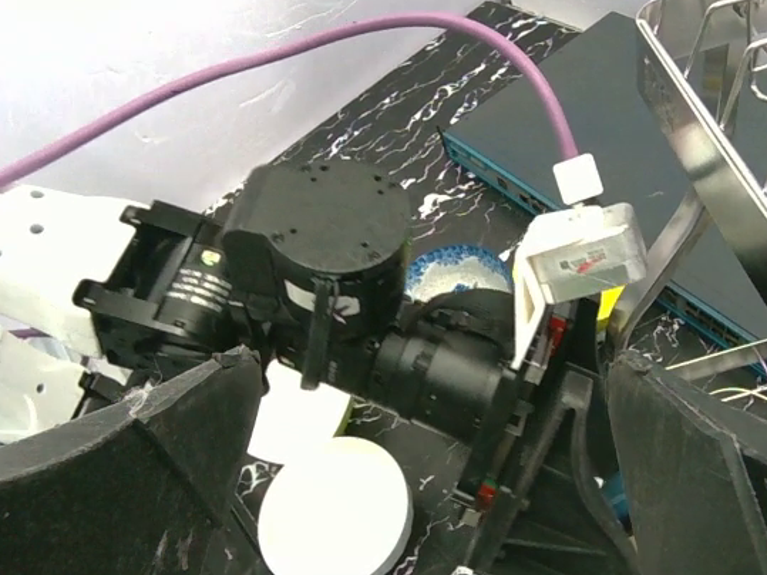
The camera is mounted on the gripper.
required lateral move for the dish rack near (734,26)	Right.
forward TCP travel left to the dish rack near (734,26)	6 in.
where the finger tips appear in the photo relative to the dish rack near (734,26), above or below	Below.
